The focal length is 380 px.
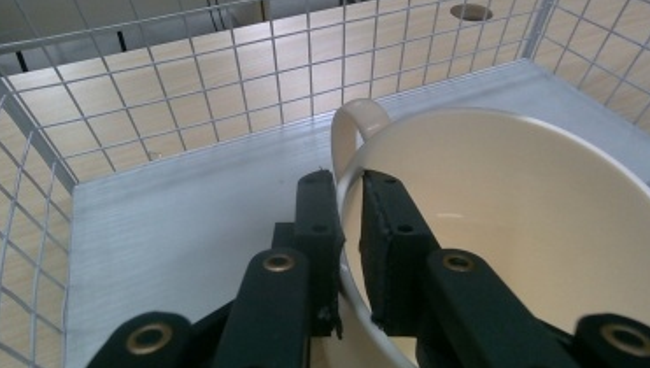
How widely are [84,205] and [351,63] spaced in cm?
26.2

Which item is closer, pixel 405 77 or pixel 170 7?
pixel 405 77

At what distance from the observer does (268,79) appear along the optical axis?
0.359 metres

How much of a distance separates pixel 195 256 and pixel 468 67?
30.2 cm

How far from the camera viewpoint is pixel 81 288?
0.201 m

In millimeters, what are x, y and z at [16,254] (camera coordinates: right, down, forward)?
(-195, 45, 231)

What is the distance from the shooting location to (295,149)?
274mm

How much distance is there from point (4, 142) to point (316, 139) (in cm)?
26.1

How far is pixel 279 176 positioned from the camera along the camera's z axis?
25.7cm

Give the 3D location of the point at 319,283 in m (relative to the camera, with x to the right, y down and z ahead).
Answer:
(-0.001, 0.021, 0.080)

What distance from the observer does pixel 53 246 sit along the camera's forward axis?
0.229 m

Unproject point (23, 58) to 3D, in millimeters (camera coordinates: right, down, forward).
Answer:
(-1415, -588, 1708)

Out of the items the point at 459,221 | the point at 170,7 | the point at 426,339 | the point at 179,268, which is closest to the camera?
the point at 426,339

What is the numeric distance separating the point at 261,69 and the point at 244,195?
17.7 centimetres

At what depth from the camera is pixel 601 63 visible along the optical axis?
1.240 feet

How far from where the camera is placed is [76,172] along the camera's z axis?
0.279 metres

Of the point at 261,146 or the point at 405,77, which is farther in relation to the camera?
the point at 405,77

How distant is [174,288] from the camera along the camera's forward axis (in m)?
0.202

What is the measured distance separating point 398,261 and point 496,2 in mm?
512

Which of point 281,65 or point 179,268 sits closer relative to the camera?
point 179,268

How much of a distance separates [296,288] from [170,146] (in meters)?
0.266

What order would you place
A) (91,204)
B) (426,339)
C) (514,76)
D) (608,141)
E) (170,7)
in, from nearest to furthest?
(426,339) < (91,204) < (608,141) < (514,76) < (170,7)

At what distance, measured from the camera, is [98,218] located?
0.765 feet
